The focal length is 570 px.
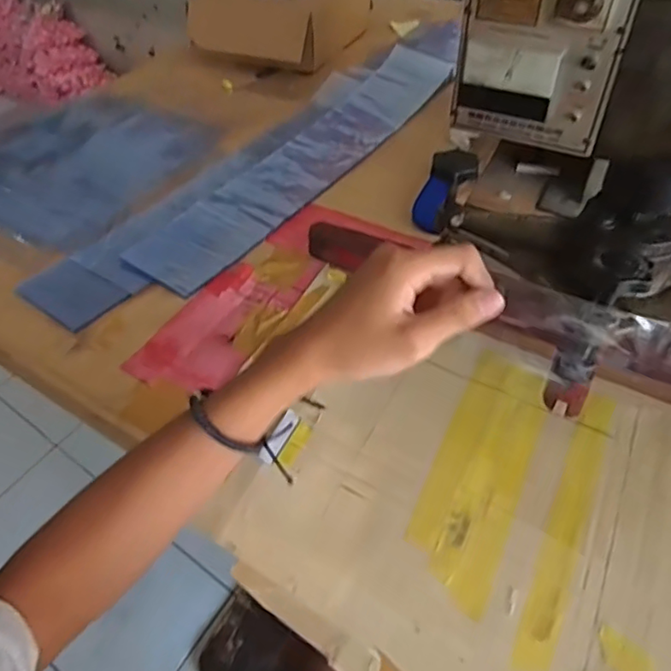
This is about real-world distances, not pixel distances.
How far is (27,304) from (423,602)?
1.408ft

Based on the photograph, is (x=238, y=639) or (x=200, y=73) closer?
(x=200, y=73)

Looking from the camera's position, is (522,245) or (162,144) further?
(162,144)

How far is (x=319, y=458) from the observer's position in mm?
450

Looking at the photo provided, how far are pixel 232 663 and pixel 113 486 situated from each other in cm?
91.5

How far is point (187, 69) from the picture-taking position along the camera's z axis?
3.252 ft

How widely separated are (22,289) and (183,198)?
208 millimetres

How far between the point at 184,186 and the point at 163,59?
1.622ft

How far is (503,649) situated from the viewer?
14.90 inches

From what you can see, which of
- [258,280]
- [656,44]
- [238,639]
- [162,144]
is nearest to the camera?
[656,44]

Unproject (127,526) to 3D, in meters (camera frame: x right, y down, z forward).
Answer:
(-0.131, 0.114, 0.364)

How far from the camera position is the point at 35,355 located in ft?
1.65

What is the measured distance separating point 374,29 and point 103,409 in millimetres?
958

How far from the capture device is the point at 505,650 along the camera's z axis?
378 millimetres

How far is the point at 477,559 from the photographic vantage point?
40.7 centimetres

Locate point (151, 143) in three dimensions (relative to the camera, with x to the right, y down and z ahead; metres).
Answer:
(-0.267, -0.279, 0.763)

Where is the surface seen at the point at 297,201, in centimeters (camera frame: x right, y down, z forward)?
(-4.9, -16.5, 66.4)

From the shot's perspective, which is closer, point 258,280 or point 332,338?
point 332,338

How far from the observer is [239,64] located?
96.0 cm

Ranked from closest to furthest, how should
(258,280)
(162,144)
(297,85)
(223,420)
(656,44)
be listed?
(656,44), (223,420), (258,280), (162,144), (297,85)

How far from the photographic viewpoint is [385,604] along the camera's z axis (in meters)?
0.39

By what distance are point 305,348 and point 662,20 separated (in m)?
0.26

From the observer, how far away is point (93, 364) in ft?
1.66
